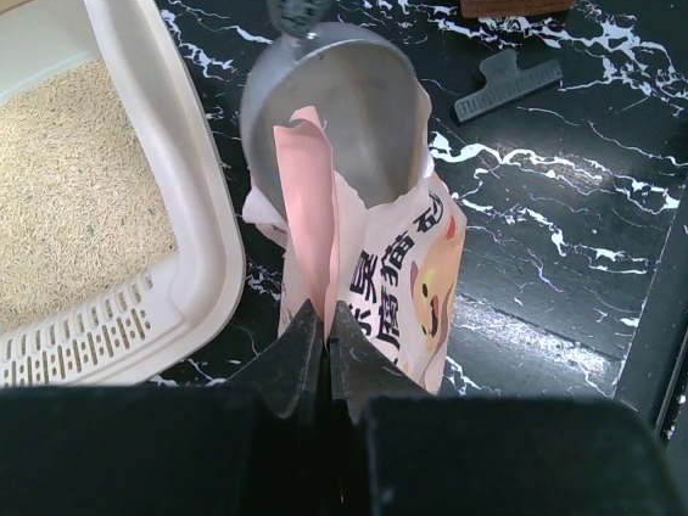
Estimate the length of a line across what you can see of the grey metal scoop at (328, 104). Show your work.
Physical size ~ 7.4 cm
Opposite edges: (241, 112), (417, 96)
Size in the image = sqrt((417 - 241)**2 + (112 - 96)**2) = 177 px
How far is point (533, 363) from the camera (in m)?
0.378
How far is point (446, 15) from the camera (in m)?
0.450
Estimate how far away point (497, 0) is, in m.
0.418
